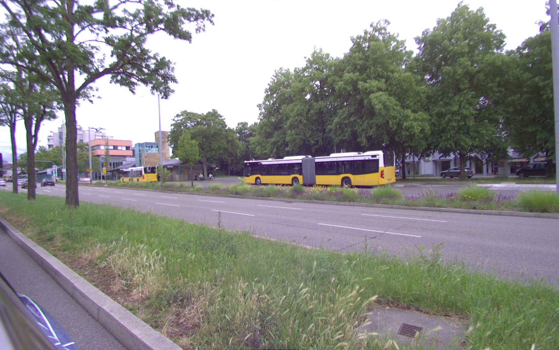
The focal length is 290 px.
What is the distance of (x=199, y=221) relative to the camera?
384 inches

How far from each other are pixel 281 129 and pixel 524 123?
26135 mm

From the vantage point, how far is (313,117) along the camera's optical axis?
31225 millimetres

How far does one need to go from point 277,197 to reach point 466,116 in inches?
708

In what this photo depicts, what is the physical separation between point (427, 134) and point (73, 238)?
26.1 m

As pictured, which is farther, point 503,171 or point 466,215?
point 503,171

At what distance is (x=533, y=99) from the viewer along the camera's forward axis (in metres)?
24.1

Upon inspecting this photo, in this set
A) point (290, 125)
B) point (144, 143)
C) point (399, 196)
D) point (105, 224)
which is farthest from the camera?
point (144, 143)

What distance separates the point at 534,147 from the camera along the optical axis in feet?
86.2

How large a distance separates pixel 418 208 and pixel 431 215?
202 centimetres

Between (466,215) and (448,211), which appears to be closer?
(466,215)

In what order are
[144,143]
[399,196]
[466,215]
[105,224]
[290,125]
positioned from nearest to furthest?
[105,224] < [466,215] < [399,196] < [290,125] < [144,143]

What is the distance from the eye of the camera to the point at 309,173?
28.4 m

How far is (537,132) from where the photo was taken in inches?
1001

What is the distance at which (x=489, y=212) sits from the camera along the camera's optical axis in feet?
36.0

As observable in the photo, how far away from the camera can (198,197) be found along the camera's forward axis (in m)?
23.0

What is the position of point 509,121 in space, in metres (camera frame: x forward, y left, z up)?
(26.50, -21.38, 4.66)

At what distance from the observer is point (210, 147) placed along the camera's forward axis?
2099 inches

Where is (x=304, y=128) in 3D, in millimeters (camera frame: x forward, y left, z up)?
(31707, -3245, 4848)

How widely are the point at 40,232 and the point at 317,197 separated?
13.2 metres

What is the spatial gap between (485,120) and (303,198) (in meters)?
18.4

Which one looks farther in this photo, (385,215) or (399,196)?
(399,196)

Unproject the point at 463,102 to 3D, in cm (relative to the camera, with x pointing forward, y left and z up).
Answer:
(2471, -1605, 594)
